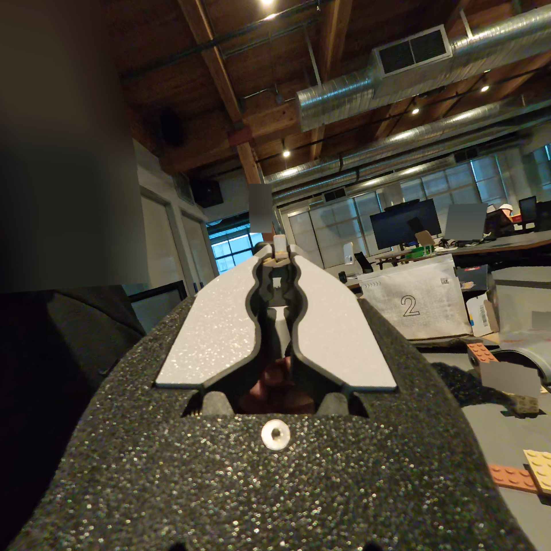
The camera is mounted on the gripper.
| more distant: the surface at (x=505, y=261) or the surface at (x=412, y=282) | surface at (x=505, y=261) |
| the surface at (x=283, y=42) distance from viewpoint (feet) | 8.3 |
| the surface at (x=283, y=42) → the surface at (x=507, y=71) length (feet) | 13.3 |
| depth separation the surface at (x=228, y=47) to the surface at (x=364, y=46) (feet) | 1.5 |
| the surface at (x=364, y=46) distance from the surface at (x=505, y=261) (feet) | 9.8 |
| distance from camera to the surface at (x=529, y=75) (feet) | 12.8 |
